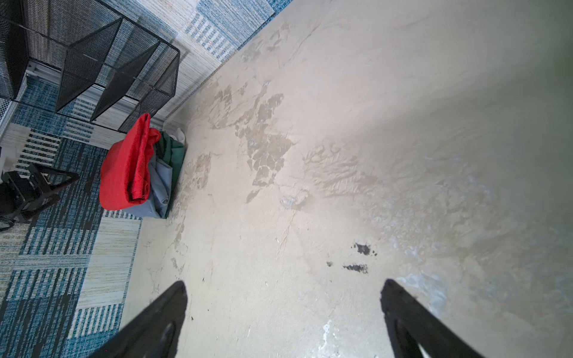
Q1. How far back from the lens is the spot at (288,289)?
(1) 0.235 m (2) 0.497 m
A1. (1)

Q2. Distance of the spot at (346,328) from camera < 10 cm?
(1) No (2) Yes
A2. (1)

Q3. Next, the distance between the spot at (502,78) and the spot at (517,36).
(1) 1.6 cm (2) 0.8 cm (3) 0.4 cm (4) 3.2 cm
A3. (4)

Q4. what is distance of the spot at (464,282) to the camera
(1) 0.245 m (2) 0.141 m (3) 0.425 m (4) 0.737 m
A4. (2)

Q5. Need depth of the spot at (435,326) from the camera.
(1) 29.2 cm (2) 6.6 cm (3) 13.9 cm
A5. (2)

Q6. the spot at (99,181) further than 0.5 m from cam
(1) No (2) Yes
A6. (2)

